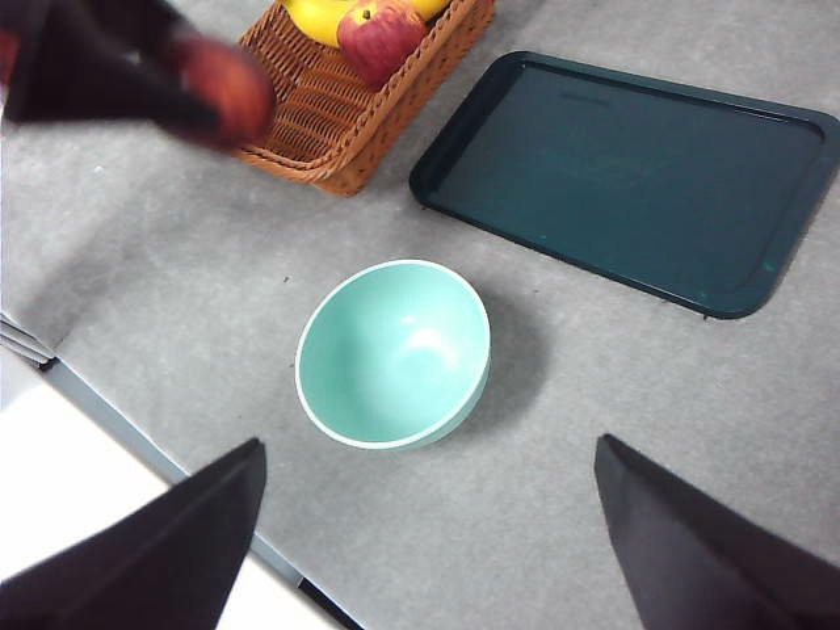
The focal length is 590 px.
the dark teal tray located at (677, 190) lateral side relative to the gripper: Right
offset from gripper axis to the red apple located at (381, 32): Left by 1.5 inches and up by 4.3 inches
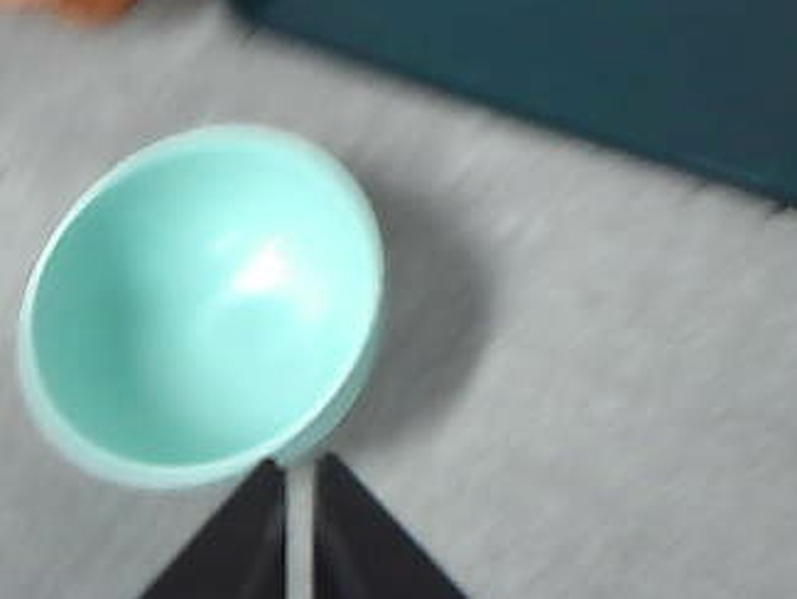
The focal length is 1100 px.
the green bowl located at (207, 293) lateral side relative to the gripper: Left
